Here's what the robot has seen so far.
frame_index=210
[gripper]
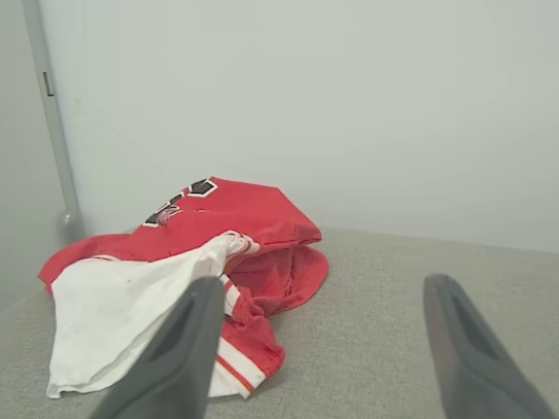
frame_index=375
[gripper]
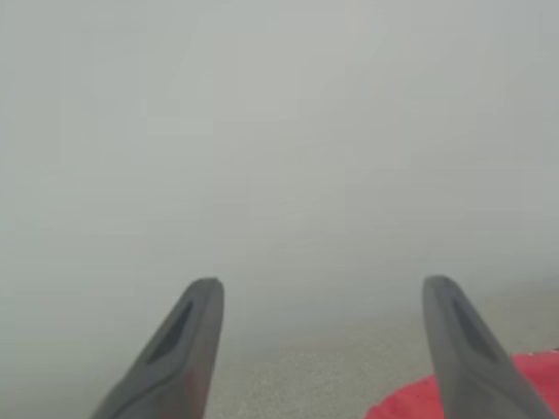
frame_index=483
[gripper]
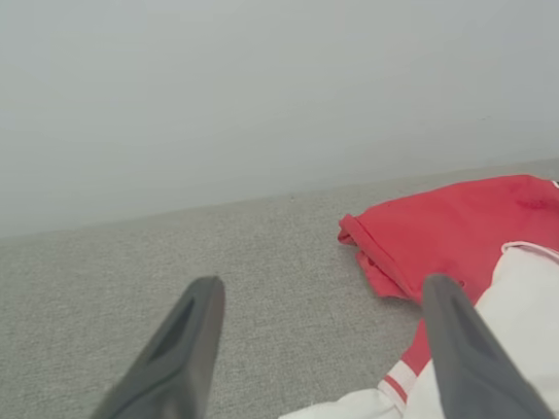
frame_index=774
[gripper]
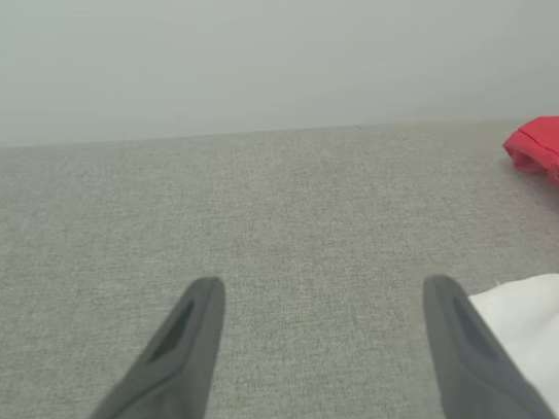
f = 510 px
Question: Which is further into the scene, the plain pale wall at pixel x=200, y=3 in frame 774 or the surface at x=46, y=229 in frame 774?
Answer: The plain pale wall at pixel x=200, y=3 in frame 774.

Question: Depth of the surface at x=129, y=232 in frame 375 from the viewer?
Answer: Approx. 54.4 centimetres.

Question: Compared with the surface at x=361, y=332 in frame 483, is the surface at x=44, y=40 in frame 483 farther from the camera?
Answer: Yes.

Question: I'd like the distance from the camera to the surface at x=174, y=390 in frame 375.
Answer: Approx. 7.8 centimetres.

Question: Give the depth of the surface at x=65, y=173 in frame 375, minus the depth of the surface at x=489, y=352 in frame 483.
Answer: 43.8 centimetres.

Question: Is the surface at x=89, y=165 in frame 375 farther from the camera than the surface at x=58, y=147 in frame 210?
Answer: No.

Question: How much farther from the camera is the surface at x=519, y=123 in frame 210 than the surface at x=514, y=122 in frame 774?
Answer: 21.8 centimetres.

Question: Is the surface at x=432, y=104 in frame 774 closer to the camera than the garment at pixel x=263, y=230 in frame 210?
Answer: No.

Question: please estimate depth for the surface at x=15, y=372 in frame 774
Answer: Approx. 20.7 centimetres.

